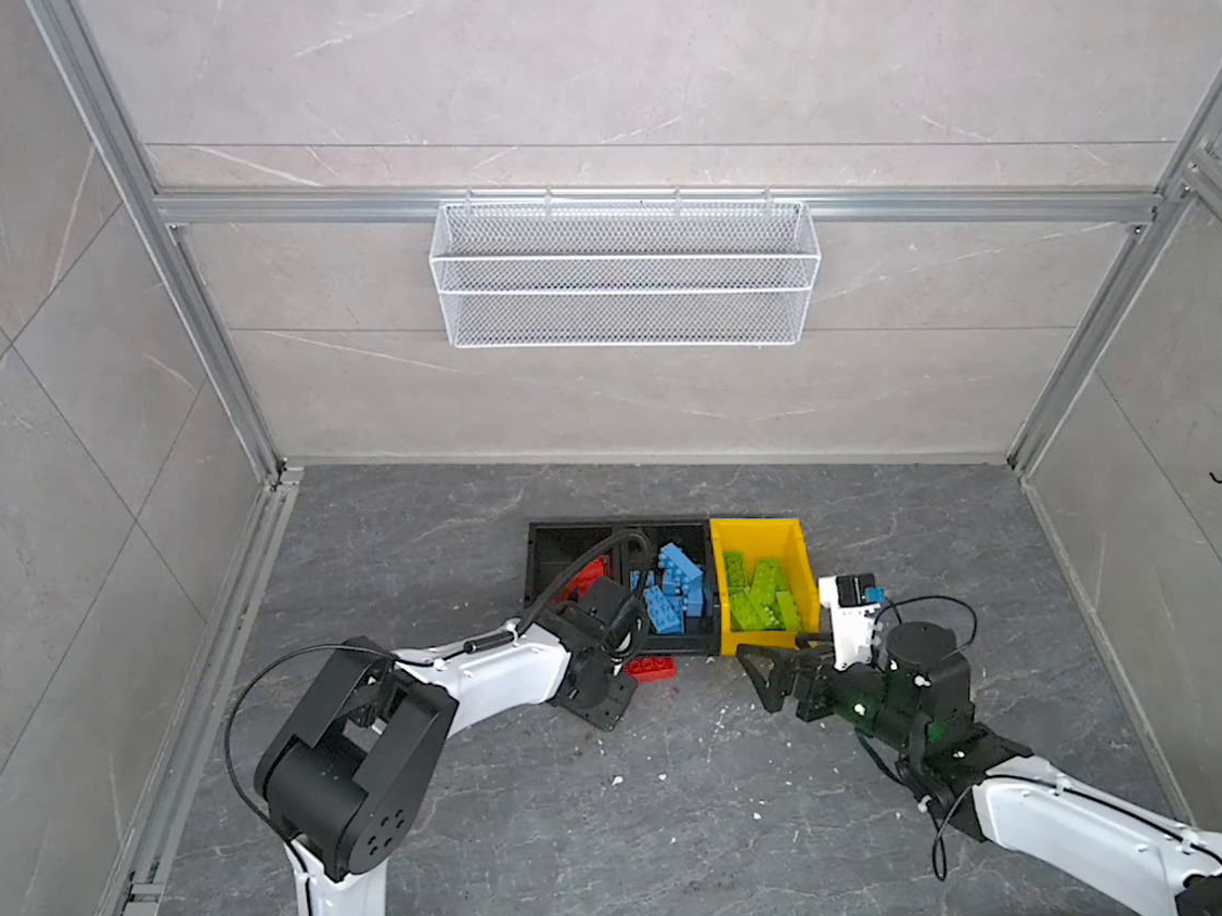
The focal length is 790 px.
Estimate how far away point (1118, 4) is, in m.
0.797
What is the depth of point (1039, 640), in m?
1.038
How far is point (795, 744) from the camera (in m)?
0.935
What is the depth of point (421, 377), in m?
1.155
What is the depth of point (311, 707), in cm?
52.4
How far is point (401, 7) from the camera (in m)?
0.788
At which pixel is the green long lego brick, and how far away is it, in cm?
(768, 575), 105.5 cm
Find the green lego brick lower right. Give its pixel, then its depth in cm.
(789, 609), 101.9 cm
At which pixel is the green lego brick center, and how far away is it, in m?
(754, 608), 1.034 m
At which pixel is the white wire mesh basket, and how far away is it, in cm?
(503, 283), 90.3 cm
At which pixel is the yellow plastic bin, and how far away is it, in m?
(784, 541), 1.073 m
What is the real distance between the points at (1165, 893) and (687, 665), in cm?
58.2
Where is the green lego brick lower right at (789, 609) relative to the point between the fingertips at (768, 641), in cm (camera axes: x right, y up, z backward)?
6.0, 1.8, -16.0
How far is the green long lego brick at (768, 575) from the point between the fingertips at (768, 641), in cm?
20.9
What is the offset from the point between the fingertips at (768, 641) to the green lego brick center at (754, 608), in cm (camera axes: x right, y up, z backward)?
1.6, 1.8, -17.5
